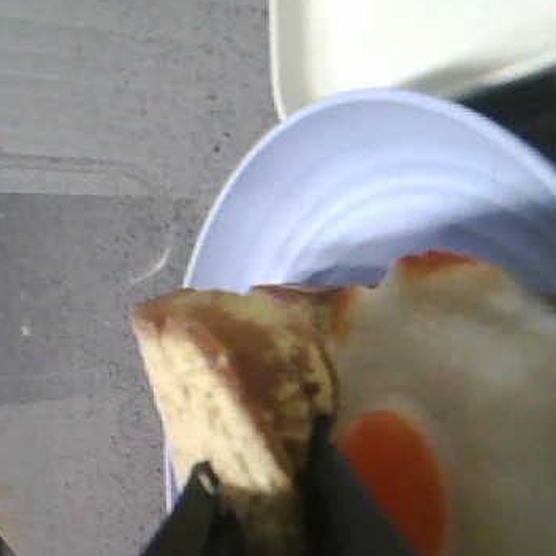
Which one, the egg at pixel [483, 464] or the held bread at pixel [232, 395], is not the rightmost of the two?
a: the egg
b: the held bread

b

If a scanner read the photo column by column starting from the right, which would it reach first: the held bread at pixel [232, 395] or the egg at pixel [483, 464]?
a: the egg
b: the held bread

a

